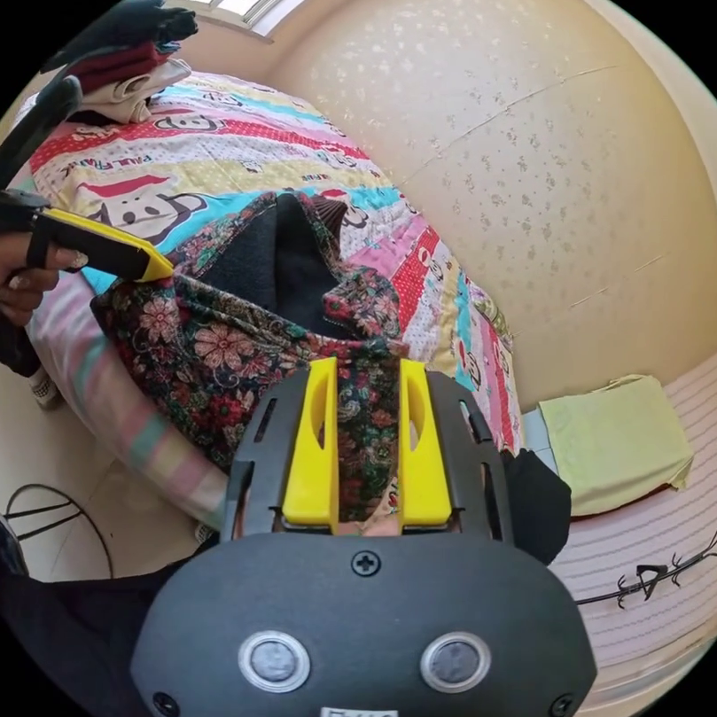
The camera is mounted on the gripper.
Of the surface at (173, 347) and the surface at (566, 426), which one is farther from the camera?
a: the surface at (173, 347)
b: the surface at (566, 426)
b
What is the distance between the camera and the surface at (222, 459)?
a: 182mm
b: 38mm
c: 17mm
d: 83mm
a
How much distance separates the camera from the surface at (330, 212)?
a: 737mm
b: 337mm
b
